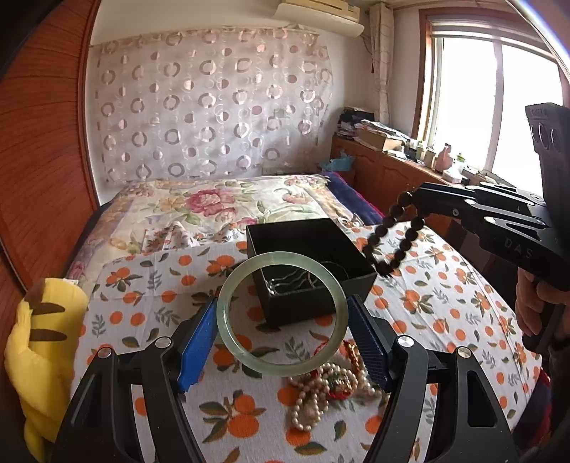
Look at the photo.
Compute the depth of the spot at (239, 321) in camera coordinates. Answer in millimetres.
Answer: 233 mm
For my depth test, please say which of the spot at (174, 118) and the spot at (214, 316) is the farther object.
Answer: the spot at (174, 118)
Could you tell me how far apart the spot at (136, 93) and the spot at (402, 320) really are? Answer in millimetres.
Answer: 2224 mm
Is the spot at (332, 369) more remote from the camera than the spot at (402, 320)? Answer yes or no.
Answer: no
